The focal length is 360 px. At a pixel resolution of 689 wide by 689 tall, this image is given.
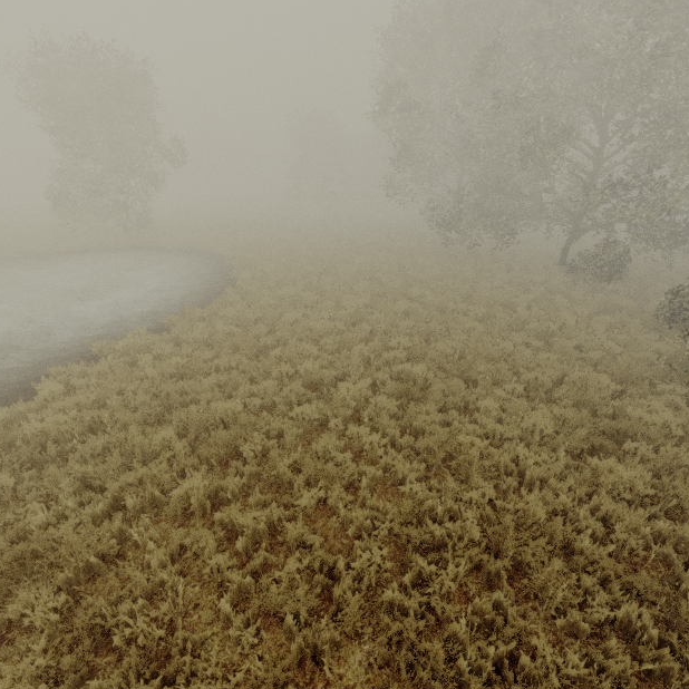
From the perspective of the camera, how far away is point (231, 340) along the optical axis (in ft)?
33.9

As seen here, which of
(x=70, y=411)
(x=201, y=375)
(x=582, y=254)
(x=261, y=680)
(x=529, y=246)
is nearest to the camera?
(x=261, y=680)

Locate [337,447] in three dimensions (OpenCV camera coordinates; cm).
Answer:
(-14, 192, 665)

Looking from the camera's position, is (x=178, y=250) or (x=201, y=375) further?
(x=178, y=250)

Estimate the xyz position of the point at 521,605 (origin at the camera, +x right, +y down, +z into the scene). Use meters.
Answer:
(2.25, 3.33, 4.55)

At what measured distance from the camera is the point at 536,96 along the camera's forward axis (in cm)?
1734

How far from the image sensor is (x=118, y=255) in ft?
71.8

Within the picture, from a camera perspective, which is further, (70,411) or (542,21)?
(542,21)

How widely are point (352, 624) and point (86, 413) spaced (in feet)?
19.8

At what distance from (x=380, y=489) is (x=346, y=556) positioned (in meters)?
1.36

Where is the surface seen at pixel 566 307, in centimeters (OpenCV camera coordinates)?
(927, -156, 1490)

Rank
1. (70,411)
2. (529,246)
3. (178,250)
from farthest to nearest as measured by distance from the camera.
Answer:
(529,246)
(178,250)
(70,411)

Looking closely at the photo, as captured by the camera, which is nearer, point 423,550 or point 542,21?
point 423,550

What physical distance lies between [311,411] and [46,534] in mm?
4358

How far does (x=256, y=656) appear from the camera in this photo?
13.0 feet

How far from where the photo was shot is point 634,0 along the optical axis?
15.1m

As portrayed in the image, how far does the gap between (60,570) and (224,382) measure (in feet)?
15.4

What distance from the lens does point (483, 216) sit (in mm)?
22872

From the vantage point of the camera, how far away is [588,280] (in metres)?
17.8

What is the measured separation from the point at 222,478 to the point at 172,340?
6.45 meters

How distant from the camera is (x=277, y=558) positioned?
15.7 ft

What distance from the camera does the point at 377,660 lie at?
3.97m
